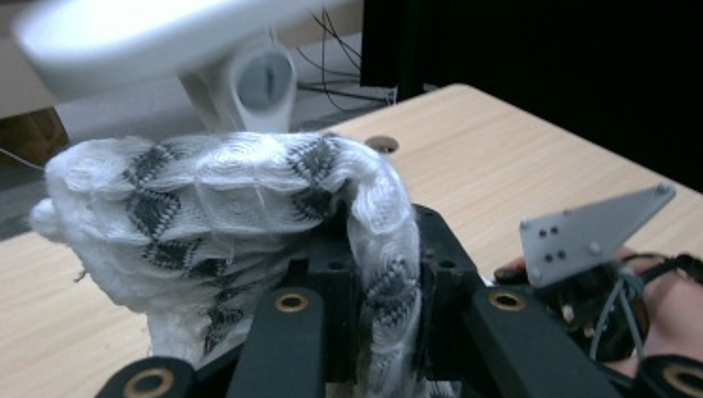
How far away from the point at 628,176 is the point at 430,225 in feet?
1.849

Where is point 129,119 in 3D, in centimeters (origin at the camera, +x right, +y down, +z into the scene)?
(-109.8, -39.0, 199.1)

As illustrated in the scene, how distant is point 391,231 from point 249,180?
30mm

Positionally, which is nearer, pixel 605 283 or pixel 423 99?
pixel 605 283

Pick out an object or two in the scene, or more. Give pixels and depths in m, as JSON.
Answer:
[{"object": "cloth", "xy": [227, 215], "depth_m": 0.085}]

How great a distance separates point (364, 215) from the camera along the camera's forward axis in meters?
0.079

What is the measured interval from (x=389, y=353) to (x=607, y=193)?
535mm

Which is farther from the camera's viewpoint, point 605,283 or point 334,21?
point 334,21

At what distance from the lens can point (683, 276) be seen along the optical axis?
242mm

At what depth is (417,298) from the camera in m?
0.079

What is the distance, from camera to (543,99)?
4.278ft

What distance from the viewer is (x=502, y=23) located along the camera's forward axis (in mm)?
1311

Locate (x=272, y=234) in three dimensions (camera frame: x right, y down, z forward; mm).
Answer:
(-17, 8, 89)

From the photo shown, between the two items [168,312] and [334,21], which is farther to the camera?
[334,21]

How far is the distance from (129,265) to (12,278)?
0.434 m

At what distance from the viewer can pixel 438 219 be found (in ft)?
0.320

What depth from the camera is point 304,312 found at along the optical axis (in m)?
0.067

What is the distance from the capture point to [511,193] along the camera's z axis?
1.675 ft
